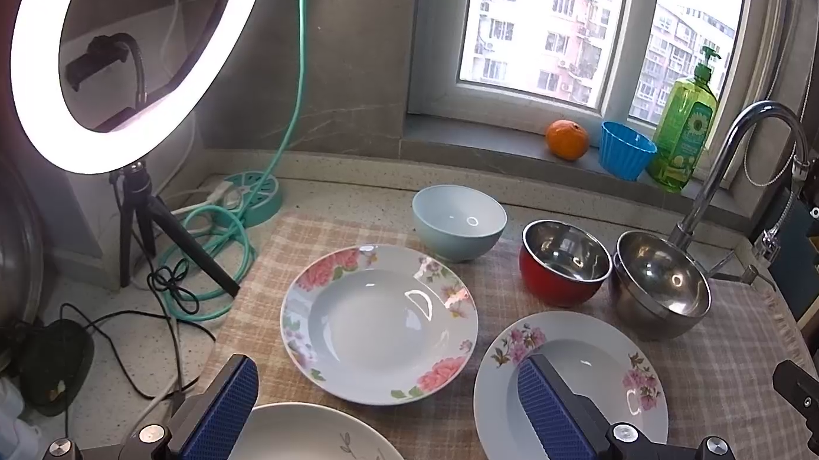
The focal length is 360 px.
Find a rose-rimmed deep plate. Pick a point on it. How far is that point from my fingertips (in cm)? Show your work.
Where the fingertips would meet: pixel (387, 352), depth ≈ 13.1 cm
Rose-rimmed deep plate: pixel (379, 322), depth ≈ 35.2 cm
Ahead = object depth - fingertip depth = 35.2 - 13.1 = 22.1 cm
Right of the fingertips ≈ -0.8 cm
Down from the fingertips ≈ 2.9 cm
Distance = sqrt(ahead^2 + right^2 + down^2) = sqrt(22.1^2 + (-0.8)^2 + 2.9^2) = 22.3 cm
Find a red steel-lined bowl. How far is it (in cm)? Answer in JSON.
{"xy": [563, 258], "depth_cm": 40.4}
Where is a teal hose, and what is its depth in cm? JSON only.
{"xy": [215, 237], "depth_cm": 47.6}
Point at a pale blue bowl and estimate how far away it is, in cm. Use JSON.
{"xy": [458, 221], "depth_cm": 43.6}
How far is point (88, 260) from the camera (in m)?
0.37
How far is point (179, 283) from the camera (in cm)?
40.9
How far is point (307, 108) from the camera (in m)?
0.52
